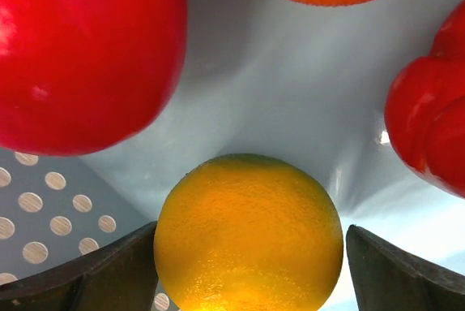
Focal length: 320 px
L/R offset to the small red toy pepper seen at (452,105) from the tips (mm)?
=> Right: 53 mm.
what is distance of the small red toy pepper seen at (452,105) to the camera
In mm, please.
=> About 83 mm.
What's the camera depth reading for the large orange fruit seen at (249,240) (mm)?
=> About 115 mm.
